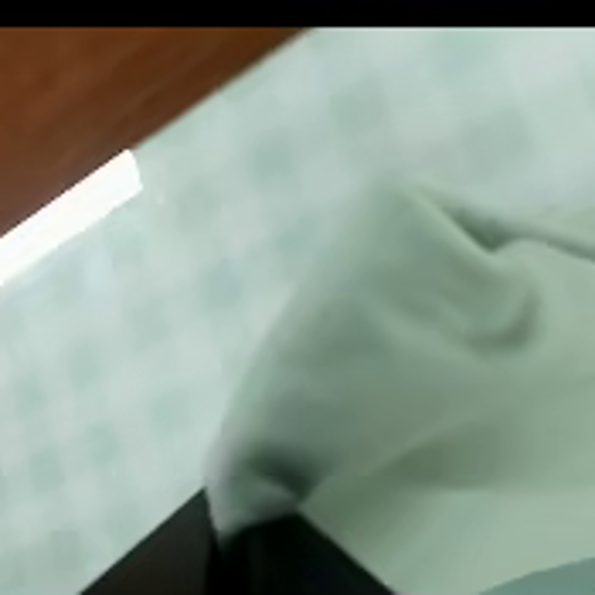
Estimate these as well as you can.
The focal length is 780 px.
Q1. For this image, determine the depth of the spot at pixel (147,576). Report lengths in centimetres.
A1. 13.2 centimeters

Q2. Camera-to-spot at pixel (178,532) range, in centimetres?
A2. 15.4 centimeters

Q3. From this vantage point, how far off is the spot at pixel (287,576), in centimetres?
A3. 13.8 centimeters

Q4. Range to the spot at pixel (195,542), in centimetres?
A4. 15.0 centimeters

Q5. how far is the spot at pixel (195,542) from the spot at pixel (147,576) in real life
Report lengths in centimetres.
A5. 1.9 centimeters

